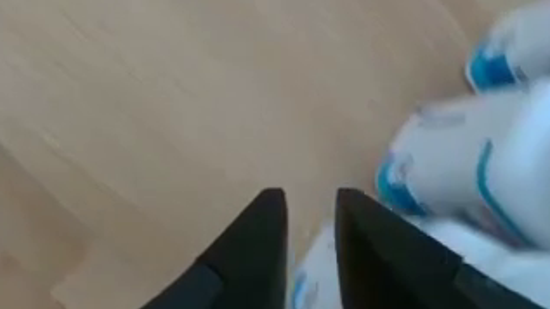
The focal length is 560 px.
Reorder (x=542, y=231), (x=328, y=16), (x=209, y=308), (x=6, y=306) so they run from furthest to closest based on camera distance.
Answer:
1. (x=6, y=306)
2. (x=328, y=16)
3. (x=542, y=231)
4. (x=209, y=308)

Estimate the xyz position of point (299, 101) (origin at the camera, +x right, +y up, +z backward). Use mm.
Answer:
(7, 16, -176)

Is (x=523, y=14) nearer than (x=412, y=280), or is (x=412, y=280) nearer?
(x=412, y=280)

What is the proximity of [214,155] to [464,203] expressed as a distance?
69 mm

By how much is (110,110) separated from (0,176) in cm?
15.5

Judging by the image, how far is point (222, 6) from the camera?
0.17 meters

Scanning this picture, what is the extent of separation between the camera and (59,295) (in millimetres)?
283

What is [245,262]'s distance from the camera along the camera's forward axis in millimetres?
77

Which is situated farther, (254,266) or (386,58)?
(386,58)

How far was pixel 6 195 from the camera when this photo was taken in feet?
0.91

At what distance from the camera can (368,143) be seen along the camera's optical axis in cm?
18.3

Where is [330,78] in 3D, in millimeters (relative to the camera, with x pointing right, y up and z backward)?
(17, 24, -180)

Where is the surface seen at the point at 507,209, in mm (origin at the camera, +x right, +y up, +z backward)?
(54, -13, -134)

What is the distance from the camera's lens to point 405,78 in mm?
190

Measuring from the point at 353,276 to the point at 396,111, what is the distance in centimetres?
10.3

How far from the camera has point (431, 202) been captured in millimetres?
160

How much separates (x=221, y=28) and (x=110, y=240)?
0.07 meters

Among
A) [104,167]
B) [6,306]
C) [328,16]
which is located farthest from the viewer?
[6,306]

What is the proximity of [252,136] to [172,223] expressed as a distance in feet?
0.11

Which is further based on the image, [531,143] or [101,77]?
[101,77]

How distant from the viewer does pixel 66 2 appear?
0.15m

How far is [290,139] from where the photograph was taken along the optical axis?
0.17 meters
